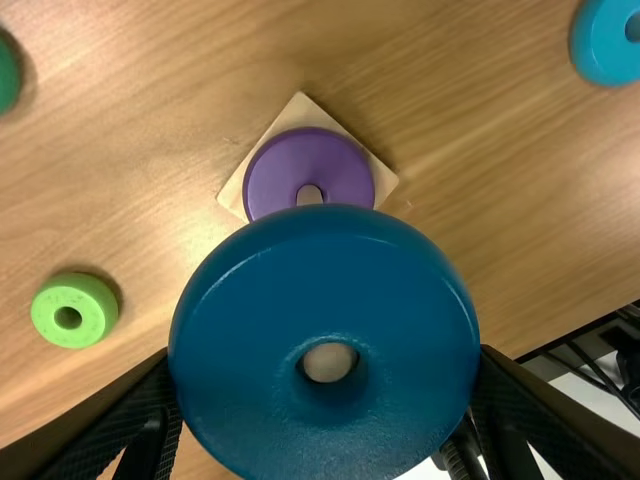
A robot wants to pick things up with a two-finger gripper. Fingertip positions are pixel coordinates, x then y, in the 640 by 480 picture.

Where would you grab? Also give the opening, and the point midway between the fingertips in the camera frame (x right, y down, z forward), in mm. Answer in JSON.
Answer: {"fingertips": [[35, 269], [123, 337]], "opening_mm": 74, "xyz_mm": [-169, 47, 271]}

